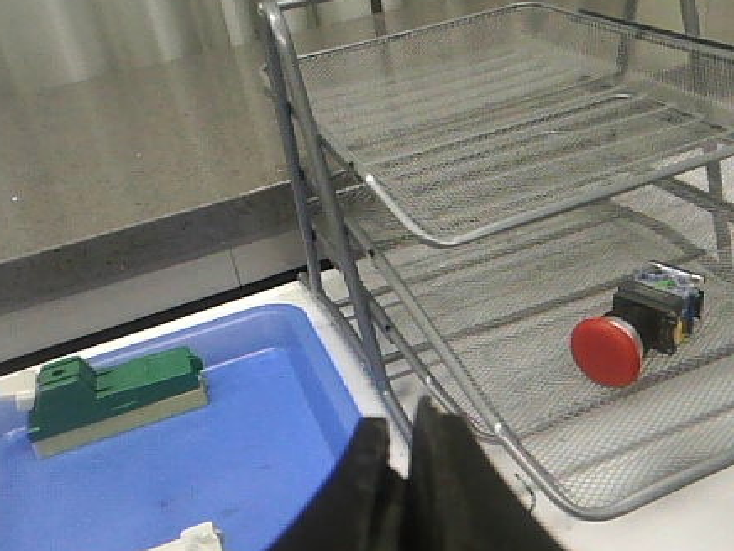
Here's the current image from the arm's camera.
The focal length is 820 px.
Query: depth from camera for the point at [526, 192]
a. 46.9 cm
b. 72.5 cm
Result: a. 46.9 cm
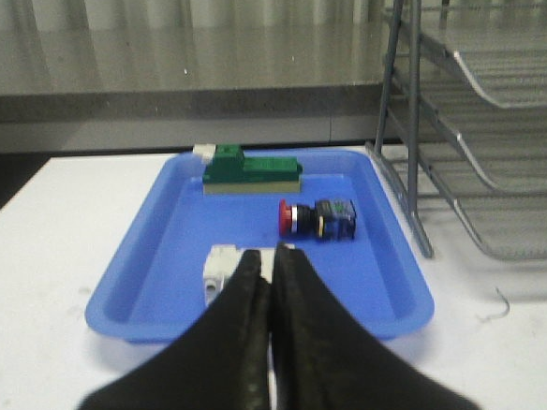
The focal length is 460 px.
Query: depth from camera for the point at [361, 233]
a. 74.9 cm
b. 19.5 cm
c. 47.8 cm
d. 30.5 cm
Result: c. 47.8 cm
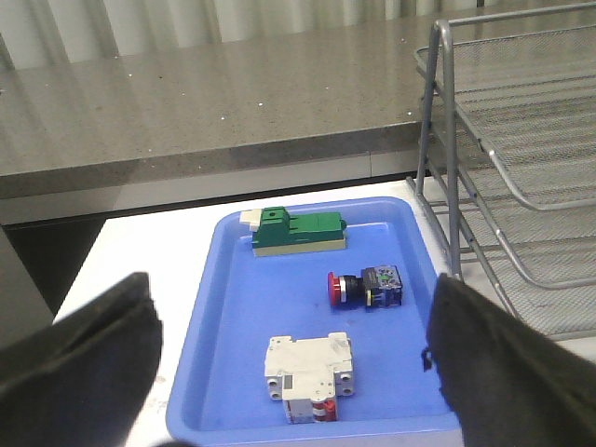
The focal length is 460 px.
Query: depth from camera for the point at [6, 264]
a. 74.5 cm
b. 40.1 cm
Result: a. 74.5 cm
